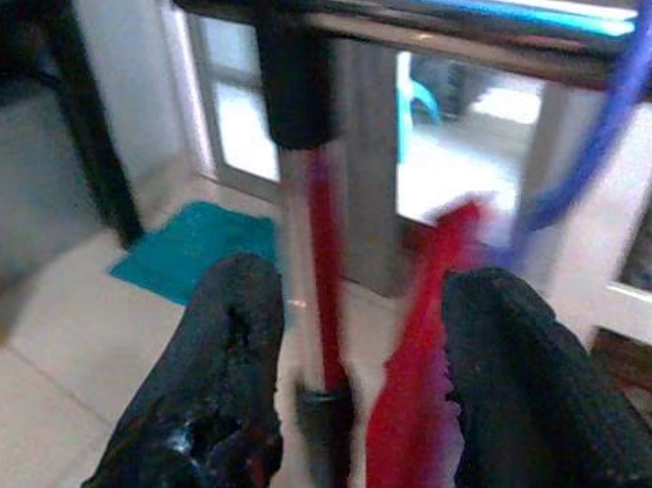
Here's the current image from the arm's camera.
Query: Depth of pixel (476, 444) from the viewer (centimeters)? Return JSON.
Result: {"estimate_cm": 8}
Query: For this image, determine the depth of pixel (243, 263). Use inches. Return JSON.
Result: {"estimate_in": 3}
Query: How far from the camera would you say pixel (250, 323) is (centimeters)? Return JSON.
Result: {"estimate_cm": 8}
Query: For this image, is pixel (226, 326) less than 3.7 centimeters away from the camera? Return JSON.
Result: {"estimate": false}
